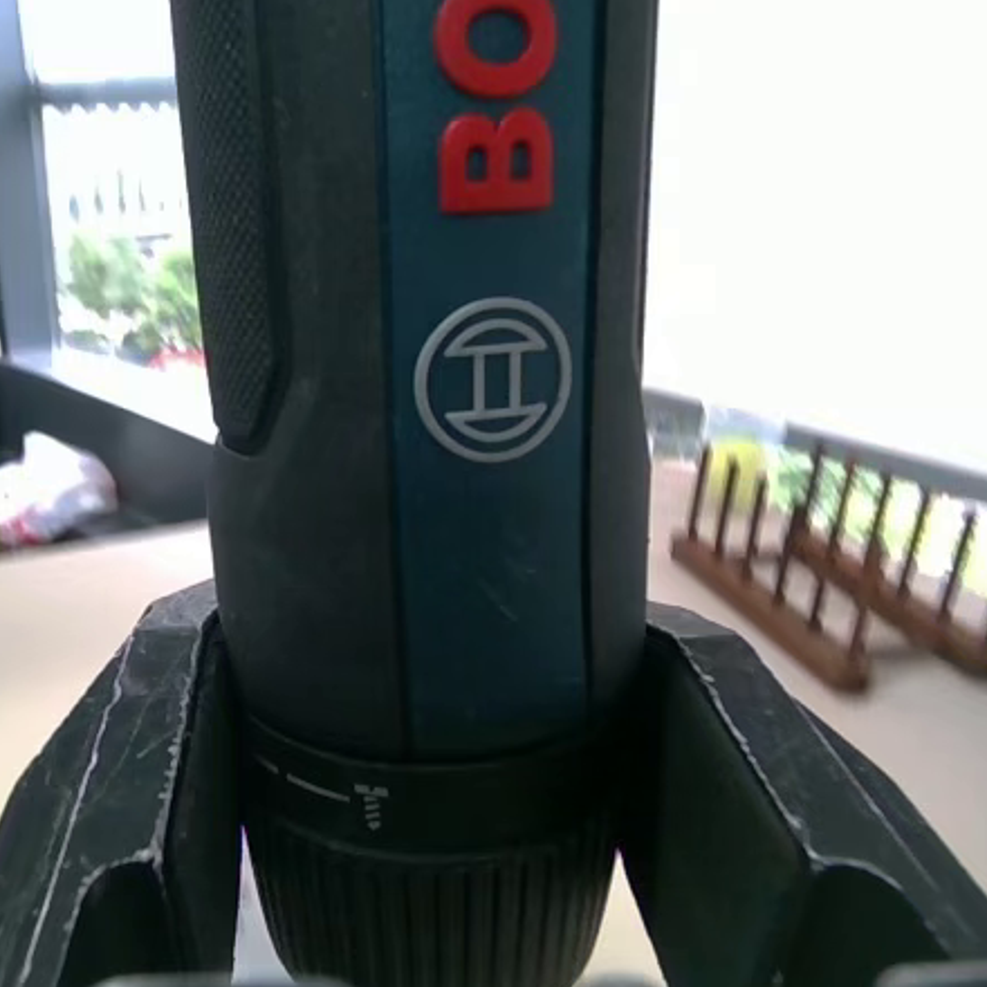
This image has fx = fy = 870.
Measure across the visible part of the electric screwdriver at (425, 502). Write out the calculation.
True span: about 3.6 cm
Edge pixels: (209, 502), (647, 502)
Apparent span = 647 - 209 = 438 px
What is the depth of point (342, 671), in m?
0.069
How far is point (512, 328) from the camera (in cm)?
6.2
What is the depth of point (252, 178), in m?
0.061
